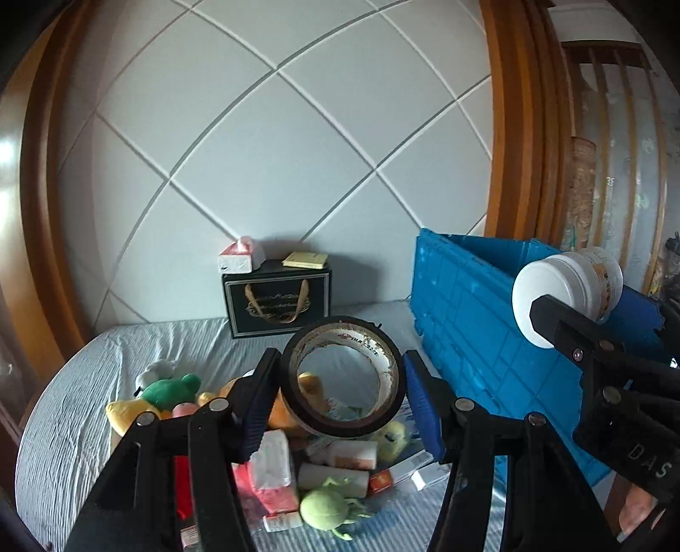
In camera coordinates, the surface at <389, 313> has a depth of 814 mm.
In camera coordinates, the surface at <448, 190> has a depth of 789 mm.
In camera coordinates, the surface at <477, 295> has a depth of 346 mm.
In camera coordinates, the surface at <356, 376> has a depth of 553 mm.
